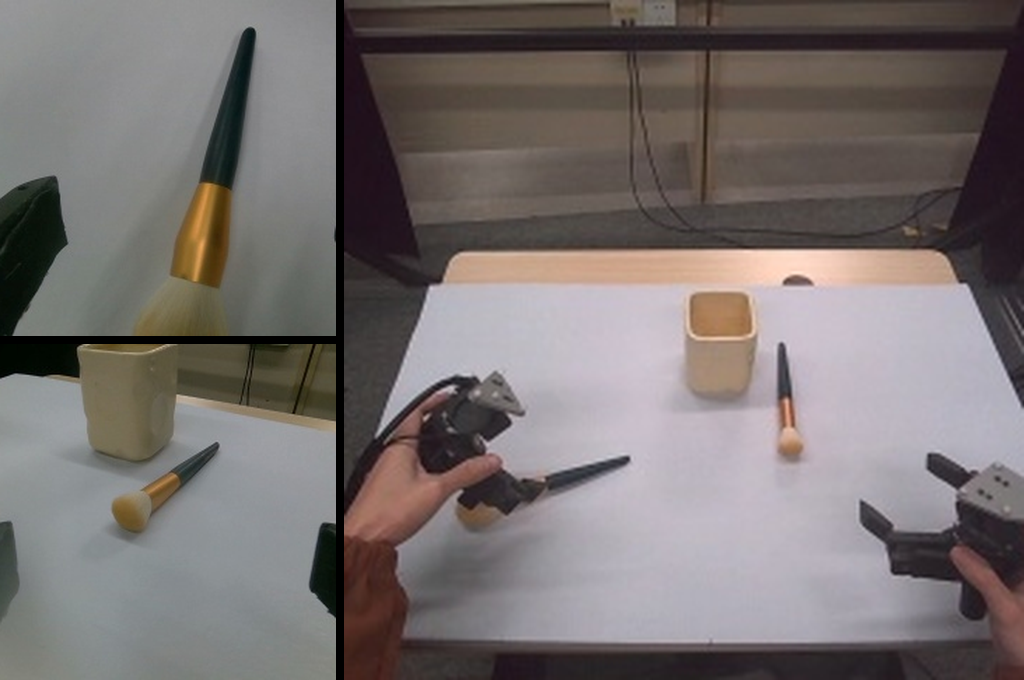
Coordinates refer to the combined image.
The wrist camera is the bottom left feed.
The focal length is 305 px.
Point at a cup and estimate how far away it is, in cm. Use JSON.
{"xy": [131, 400], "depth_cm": 28.0}
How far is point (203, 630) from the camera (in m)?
0.172
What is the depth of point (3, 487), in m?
0.296
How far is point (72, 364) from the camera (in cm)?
128.6
